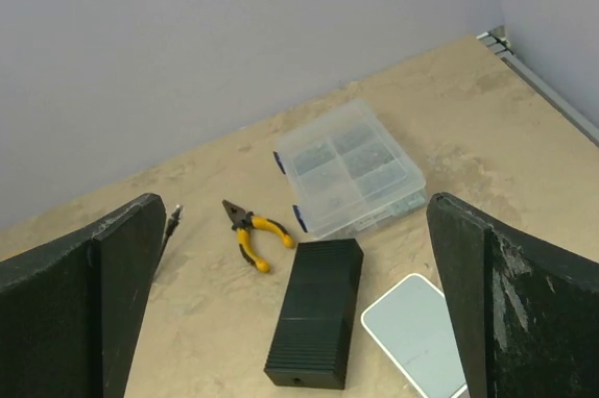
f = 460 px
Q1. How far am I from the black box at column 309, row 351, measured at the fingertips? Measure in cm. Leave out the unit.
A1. 27.7

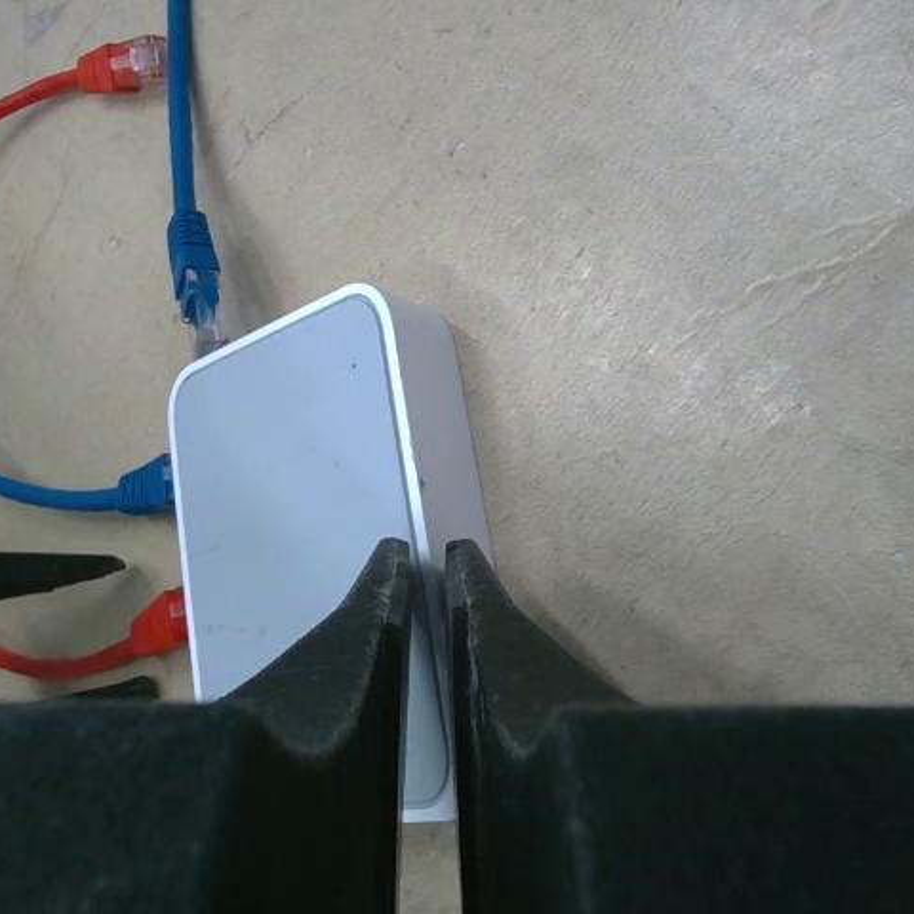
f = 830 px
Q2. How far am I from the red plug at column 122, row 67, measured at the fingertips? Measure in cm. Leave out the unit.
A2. 19.4

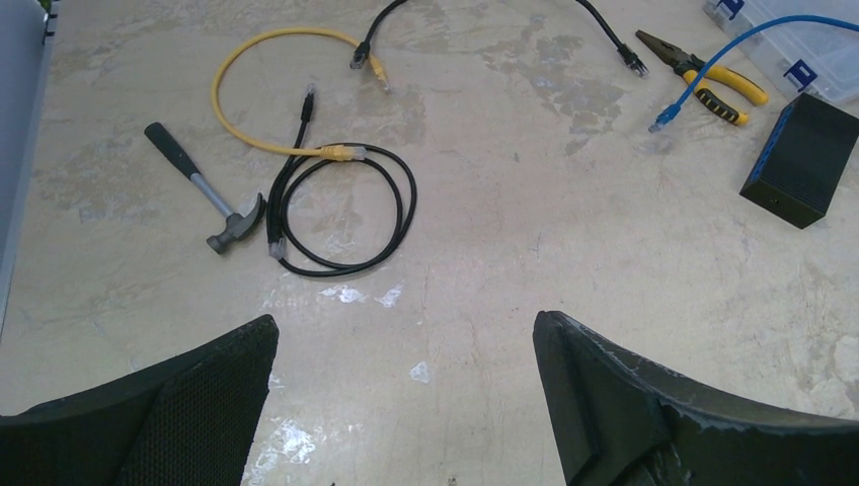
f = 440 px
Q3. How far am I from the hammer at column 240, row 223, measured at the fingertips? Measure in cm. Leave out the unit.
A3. 29.7

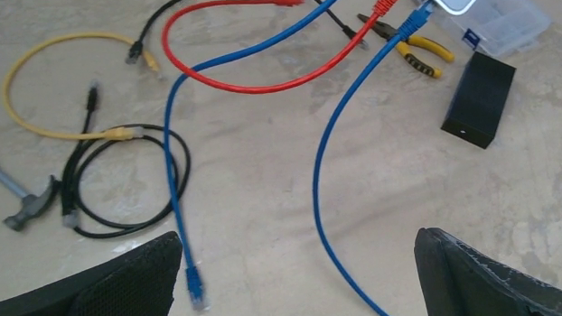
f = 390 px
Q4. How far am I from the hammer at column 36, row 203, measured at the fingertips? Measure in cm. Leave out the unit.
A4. 39.4

